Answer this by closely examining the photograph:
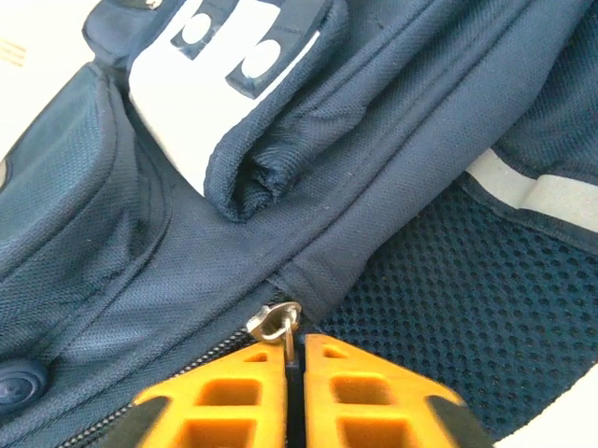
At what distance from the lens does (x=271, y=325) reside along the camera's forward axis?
0.087 metres

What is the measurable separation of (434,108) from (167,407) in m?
0.099

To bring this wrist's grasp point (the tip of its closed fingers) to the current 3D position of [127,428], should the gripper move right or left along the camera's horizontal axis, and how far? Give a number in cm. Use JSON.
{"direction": "left", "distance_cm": 2.6}

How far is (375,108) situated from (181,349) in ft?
0.307

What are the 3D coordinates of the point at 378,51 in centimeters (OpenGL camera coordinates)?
(2.3, 4.8, -10.4)

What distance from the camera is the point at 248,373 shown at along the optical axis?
0.236 feet

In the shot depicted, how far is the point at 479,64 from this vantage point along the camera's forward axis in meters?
0.104

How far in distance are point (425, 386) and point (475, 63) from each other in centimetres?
8.8

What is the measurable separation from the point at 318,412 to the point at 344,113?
0.077m

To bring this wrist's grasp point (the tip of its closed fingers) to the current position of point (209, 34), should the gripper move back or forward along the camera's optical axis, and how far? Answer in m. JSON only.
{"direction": "forward", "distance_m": 0.055}

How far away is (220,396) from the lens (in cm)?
7.2

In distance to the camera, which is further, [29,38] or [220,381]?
[29,38]

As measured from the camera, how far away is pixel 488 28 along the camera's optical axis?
0.101 metres

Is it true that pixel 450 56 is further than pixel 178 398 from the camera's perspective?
Yes

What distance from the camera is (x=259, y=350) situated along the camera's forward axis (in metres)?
0.083

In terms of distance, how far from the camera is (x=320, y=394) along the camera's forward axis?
6.5 centimetres

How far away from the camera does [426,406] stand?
2.39 inches

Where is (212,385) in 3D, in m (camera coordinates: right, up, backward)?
(-0.016, -0.032, -0.071)

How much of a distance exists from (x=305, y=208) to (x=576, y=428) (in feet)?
0.498

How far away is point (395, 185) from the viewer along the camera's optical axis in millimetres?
109

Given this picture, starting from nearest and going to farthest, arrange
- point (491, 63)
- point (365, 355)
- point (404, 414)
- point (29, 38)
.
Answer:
point (404, 414) → point (365, 355) → point (491, 63) → point (29, 38)

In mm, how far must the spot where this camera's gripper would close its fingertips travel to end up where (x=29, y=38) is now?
645

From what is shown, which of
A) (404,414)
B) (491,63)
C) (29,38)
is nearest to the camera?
(404,414)

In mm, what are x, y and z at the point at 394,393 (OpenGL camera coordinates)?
(18, -32, -69)

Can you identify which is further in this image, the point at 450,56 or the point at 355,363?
the point at 450,56

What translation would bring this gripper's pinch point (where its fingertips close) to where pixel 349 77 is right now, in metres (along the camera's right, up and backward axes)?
(0.014, 0.075, -0.011)
